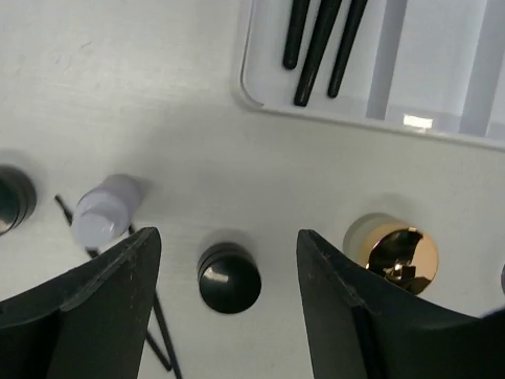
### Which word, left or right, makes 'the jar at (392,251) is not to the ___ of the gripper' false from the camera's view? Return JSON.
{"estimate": "right"}

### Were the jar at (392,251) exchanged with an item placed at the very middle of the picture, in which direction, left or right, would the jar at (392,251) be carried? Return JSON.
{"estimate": "left"}

